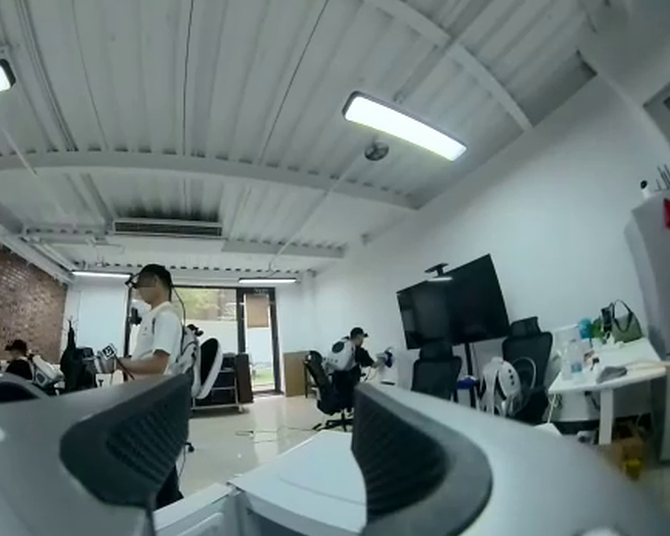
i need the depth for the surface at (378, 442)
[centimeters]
roughly 7.2 cm
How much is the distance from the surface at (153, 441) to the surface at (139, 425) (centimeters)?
roughly 1.1 cm
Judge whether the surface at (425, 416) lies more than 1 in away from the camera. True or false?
true
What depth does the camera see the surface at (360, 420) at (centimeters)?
roughly 8.5 cm
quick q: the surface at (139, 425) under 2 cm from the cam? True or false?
false
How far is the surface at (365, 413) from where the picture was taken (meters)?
roughly 0.083 m
